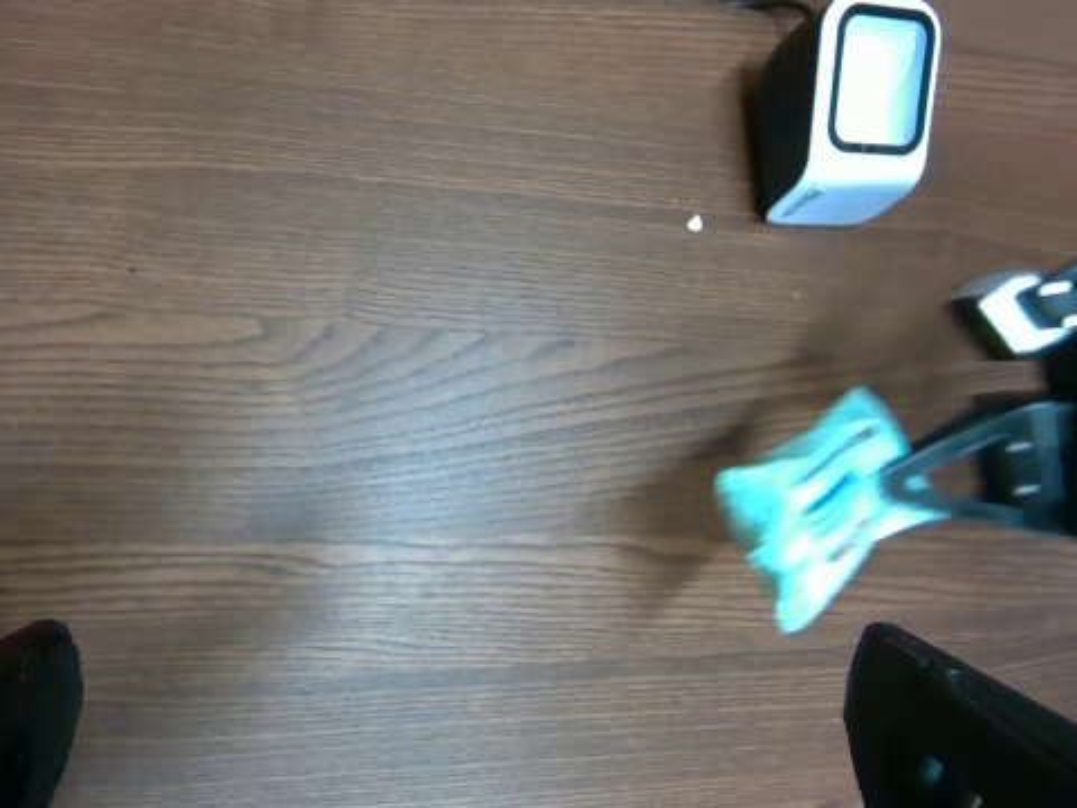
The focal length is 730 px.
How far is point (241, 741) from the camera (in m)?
0.376
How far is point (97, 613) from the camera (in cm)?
36.8
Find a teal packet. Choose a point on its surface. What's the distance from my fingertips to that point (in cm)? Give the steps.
Where the fingertips would meet: at (445, 664), depth ~ 9.5 cm
Teal packet: at (811, 508), depth ~ 35.5 cm
Forward = object depth - fingertip depth = 35.5 - 9.5 = 26.0 cm
Right of the fingertips ~ 17.6 cm
Down from the fingertips ~ 1.6 cm
Distance = sqrt(forward**2 + right**2 + down**2) = sqrt(26.0**2 + 17.6**2 + 1.6**2) = 31.4 cm
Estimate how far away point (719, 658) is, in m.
0.444
